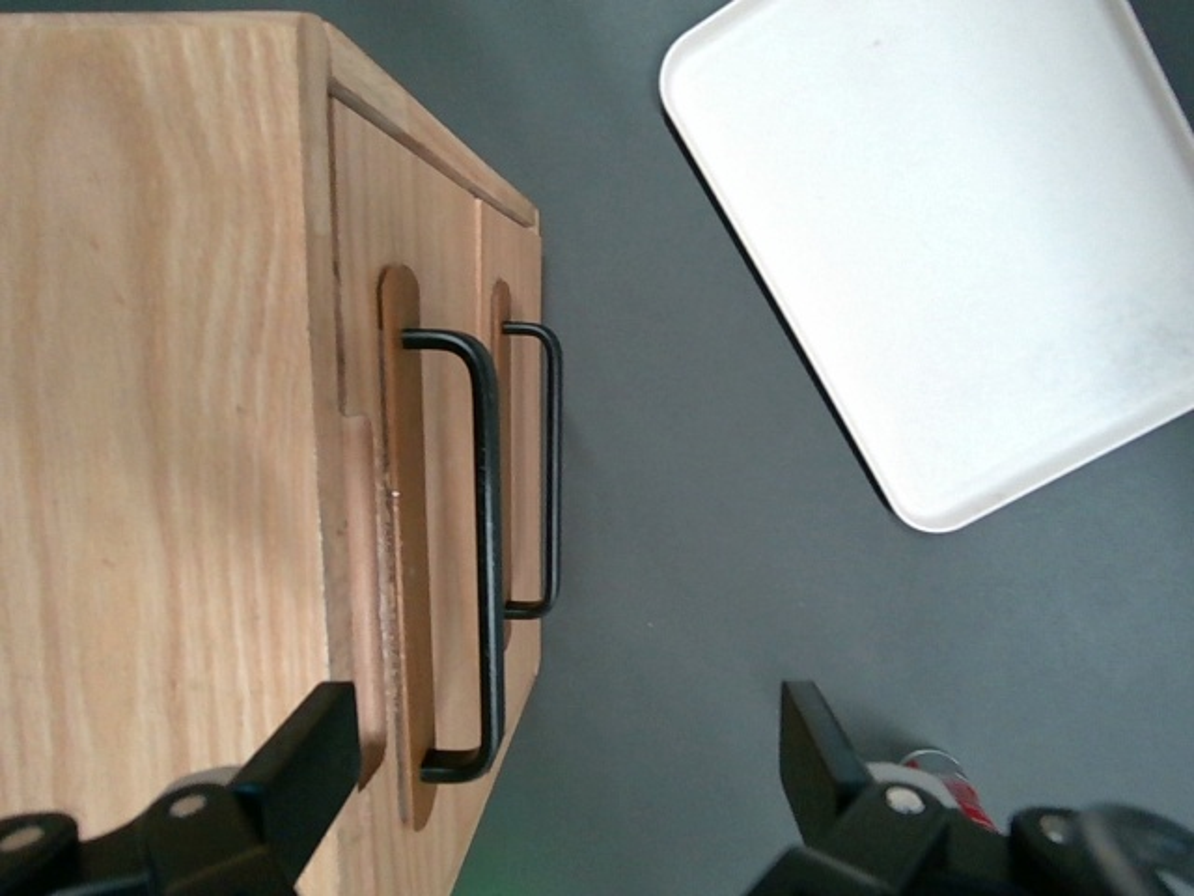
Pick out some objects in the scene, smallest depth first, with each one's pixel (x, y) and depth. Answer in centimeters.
1. wooden cabinet: [234, 488]; 20.6 cm
2. white tray: [972, 221]; 47.5 cm
3. red can: [939, 764]; 53.2 cm

